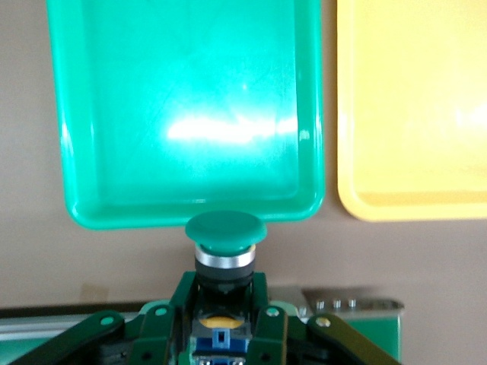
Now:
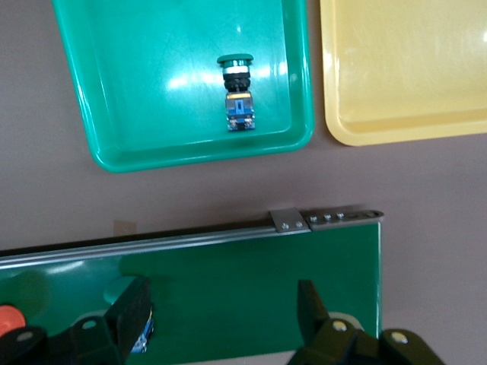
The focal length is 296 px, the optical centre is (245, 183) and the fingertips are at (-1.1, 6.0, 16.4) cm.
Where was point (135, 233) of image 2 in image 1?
[105, 301]
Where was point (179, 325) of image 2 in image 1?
out of view
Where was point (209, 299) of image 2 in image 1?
out of view
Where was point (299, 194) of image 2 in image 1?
[303, 269]
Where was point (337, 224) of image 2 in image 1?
[348, 316]
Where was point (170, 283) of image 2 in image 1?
out of view
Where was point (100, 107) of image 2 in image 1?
[86, 154]
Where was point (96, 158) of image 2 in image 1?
[71, 211]
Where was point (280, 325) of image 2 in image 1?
out of view
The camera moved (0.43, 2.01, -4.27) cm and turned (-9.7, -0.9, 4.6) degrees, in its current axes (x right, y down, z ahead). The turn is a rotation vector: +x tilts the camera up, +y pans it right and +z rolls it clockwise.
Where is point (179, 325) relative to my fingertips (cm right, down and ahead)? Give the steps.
Same point in image 1: out of view, so can't triangulate
Depth ≈ 33.2 cm
Right of the camera ≈ -7.4 cm
Down from the camera ≈ 16.1 cm
From the fingertips = (right, down, depth) - fingertips = (-7.4, 16.1, 33.2) - (-1.1, 6.0, 16.4) = (-6.3, 10.1, 16.8) cm
Would the fingertips close on that exact spot? no
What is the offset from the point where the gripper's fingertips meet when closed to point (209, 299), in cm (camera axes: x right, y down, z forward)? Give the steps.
Same point in image 1: out of view, so can't triangulate
Depth ≈ 32.4 cm
Right of the camera = (x - centre x) * depth / focal length = (209 - 245) * 32.4 / 296 = -3.9 cm
Down from the camera = (y - centre y) * depth / focal length = (299 - 183) * 32.4 / 296 = 12.7 cm
From the fingertips = (right, down, depth) - fingertips = (-3.9, 12.7, 32.4) - (-1.1, 6.0, 16.4) = (-2.8, 6.7, 16.0) cm
Would the fingertips close on that exact spot? no
